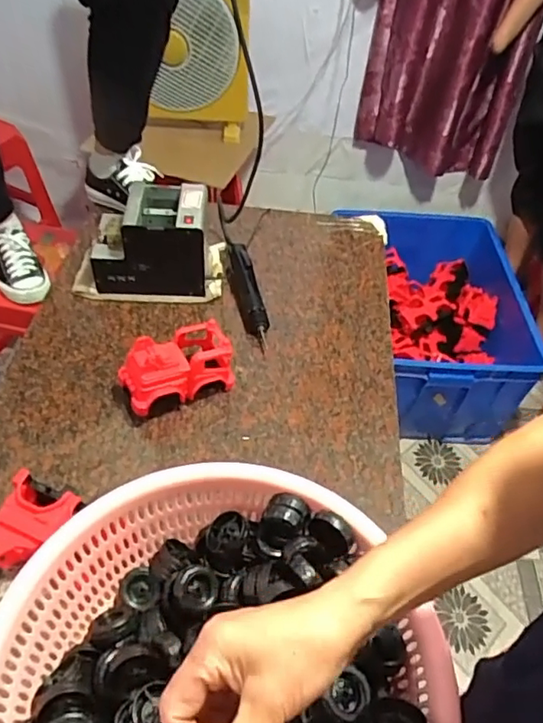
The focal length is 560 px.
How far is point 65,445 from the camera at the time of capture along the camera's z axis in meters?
0.74

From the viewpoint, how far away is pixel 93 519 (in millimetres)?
542

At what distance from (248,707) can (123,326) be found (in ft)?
2.24

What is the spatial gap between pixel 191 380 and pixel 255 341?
154 millimetres

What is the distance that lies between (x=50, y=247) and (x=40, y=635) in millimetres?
943

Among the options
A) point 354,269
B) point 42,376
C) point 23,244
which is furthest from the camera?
point 23,244

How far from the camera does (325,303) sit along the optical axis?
95.3cm

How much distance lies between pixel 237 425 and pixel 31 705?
0.40 metres

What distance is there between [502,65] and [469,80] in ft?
0.31

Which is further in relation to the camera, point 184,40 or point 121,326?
point 184,40

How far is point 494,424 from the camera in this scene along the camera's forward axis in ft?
4.85

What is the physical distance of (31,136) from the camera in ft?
5.81

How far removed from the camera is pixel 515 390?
4.483 feet

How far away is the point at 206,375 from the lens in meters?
0.78

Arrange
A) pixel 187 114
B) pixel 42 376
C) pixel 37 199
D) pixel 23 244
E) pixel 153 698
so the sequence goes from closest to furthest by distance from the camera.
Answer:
pixel 153 698 → pixel 42 376 → pixel 23 244 → pixel 187 114 → pixel 37 199

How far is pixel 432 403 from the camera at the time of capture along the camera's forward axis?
140.3cm

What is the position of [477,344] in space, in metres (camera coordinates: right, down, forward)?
(0.571, -0.048, 1.549)

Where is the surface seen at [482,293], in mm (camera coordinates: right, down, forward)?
(604, -194, 1604)

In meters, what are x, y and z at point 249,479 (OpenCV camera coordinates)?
(-0.023, 0.122, 0.580)

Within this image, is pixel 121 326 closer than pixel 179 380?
No

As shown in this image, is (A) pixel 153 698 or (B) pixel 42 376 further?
(B) pixel 42 376

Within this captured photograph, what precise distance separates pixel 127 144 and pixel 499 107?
3.779ft

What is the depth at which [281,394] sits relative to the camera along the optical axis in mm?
820
